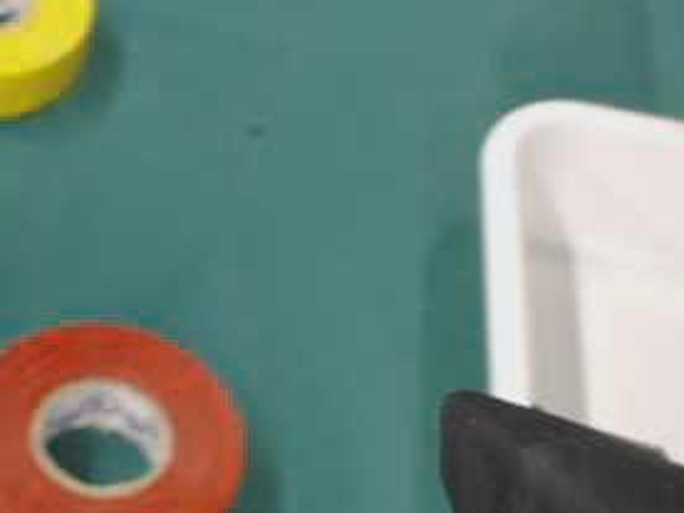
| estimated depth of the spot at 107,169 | 0.473 m. |
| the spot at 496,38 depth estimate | 0.552 m. |
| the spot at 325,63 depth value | 0.524 m. |
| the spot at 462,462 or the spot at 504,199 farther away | The spot at 504,199. |
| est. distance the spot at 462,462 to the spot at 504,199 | 0.308 m. |
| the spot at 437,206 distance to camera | 0.497 m. |
